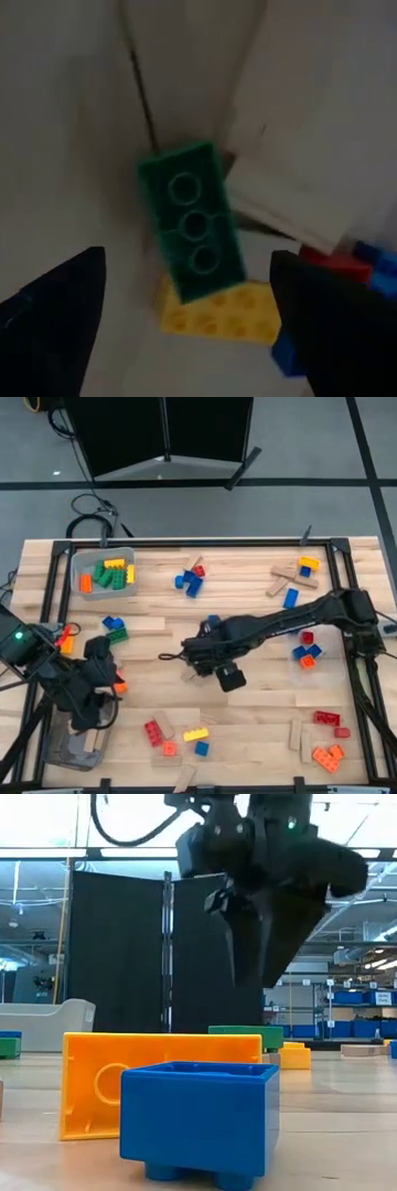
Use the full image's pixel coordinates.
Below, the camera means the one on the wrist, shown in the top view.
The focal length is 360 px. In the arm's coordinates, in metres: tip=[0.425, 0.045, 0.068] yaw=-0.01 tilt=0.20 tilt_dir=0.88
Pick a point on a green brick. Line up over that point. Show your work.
Green brick: pixel (191, 220)
Spot straight below the gripper: (172, 226)
Offset right in the picture ≈ 0.008 m
Offset up in the picture ≈ 0.002 m
Picture right, in the arm's axes = (cos(yaw), sin(yaw)) = (cos(-0.01), sin(-0.01)) = (1.000, -0.010)
Picture up, in the arm's axes = (-sin(yaw), cos(yaw)) = (0.010, 1.000)
Move = offset right × picture right + offset up × picture up = 0.008 × (1.000, -0.010) + 0.002 × (0.010, 1.000) = (0.008, 0.002) m
Target = tip + move = (0.425, 0.045) + (0.008, 0.002) = (0.433, 0.047) m
Length of the move = √(0.008² + 0.002²) = 0.008 m
Lined up before the move (within 0.02 m)? 0.008 < 0.02, so yes
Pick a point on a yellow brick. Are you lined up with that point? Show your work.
Yellow brick: pixel (228, 312)
Spot straight below the gripper: (172, 226)
Offset right in the picture ≈ 0.032 m
Offset up in the picture ≈ -0.051 m
Picture right, in the arm's axes = (cos(yaw), sin(yaw)) = (cos(-0.01), sin(-0.01)) = (1.000, -0.010)
Picture up, in the arm's axes = (-sin(yaw), cos(yaw)) = (0.010, 1.000)
Move = offset right × picture right + offset up × picture up = 0.032 × (1.000, -0.010) + (-0.051) × (0.010, 1.000) = (0.031, -0.051) m
Target = tip + move = (0.425, 0.045) + (0.031, -0.051) = (0.456, -0.006) m
Length of the move = √(0.031² + (-0.051)²) = 0.060 m
Lined up (within 0.02 m)? 0.060 ≥ 0.02, so no
